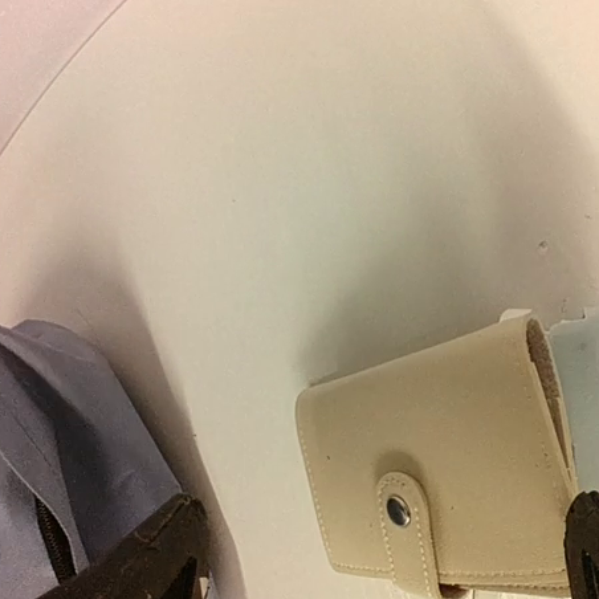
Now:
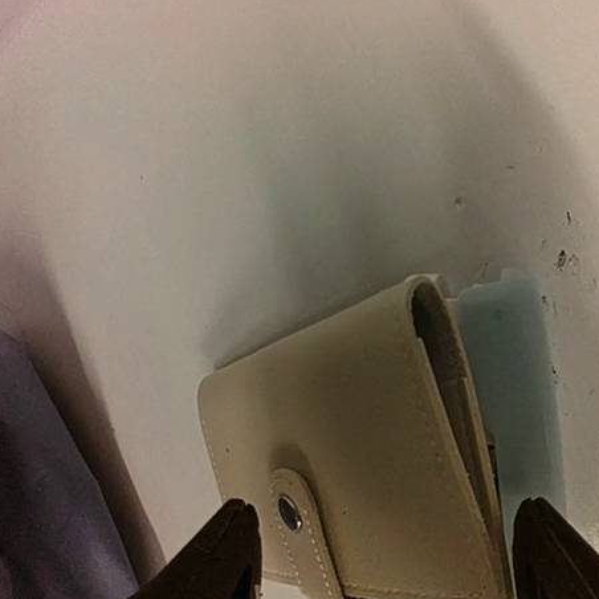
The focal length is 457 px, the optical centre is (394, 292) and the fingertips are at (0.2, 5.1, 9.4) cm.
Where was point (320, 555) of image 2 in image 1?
[423, 548]
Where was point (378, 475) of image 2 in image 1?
[490, 476]
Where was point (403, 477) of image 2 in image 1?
[513, 477]
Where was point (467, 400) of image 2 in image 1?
[559, 416]
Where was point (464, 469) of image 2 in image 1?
[565, 469]
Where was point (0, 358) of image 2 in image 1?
[85, 364]
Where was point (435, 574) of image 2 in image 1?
[532, 558]
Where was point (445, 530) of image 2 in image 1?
[546, 520]
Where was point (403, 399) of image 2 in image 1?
[517, 411]
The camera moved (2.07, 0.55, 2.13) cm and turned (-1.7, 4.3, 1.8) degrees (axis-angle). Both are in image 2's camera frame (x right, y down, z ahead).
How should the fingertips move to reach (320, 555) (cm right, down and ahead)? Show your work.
Match in image 1: (423, 548)
Lens distortion: too large to triangulate
Estimated depth ≈ 10.2 cm
Right of the camera ≈ -1.9 cm
Down from the camera ≈ 6.7 cm
From the fingertips = (right, down, depth) − fingertips = (-1.9, 6.7, 10.2) − (0.2, 5.1, 9.4) = (-2.1, 1.6, 0.8) cm
Between the fingers? maybe
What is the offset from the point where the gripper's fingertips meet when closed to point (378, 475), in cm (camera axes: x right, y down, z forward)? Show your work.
Match in image 1: (490, 476)
Lens distortion: too large to triangulate
Estimated depth ≈ 9.3 cm
Right of the camera ≈ -0.3 cm
Down from the camera ≈ 3.9 cm
From the fingertips = (right, down, depth) − fingertips = (-0.3, 3.9, 9.3) − (0.2, 5.1, 9.4) = (-0.5, -1.2, -0.1) cm
Between the fingers? maybe
